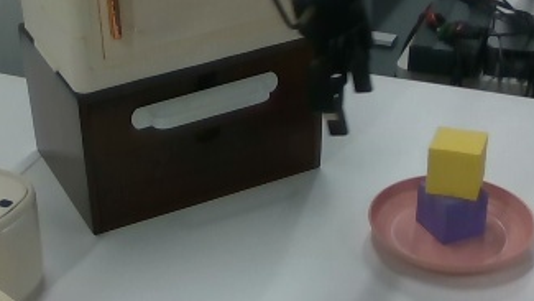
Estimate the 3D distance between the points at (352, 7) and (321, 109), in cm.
11.1
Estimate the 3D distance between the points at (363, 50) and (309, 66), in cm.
10.6
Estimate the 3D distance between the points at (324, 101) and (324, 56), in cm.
4.8
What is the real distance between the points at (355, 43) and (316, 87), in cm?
8.4
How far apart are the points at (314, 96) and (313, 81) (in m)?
0.019
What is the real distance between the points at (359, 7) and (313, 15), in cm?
5.0
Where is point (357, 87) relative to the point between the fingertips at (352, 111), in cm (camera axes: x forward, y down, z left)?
3.1, -2.9, -1.3
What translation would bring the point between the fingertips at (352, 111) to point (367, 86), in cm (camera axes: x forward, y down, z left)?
2.3, -3.0, -2.2
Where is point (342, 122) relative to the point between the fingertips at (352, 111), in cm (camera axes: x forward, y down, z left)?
-4.6, 1.5, 2.1
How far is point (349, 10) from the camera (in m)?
1.048
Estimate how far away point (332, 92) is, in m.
1.063
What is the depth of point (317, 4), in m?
1.057
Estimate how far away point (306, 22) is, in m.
1.064
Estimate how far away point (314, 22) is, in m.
1.057
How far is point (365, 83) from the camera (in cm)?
116.8
